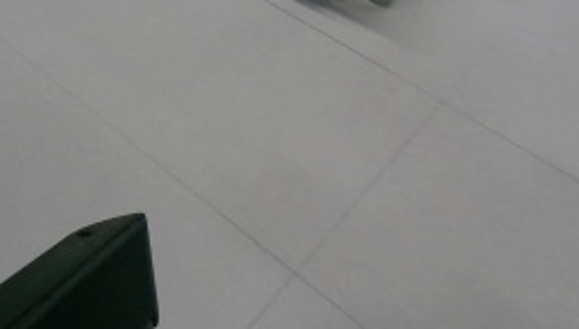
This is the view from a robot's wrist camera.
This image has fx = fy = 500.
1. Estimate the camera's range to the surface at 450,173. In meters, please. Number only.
0.187
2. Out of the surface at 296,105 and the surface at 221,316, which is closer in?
surface at 221,316
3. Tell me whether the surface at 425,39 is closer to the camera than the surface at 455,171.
no
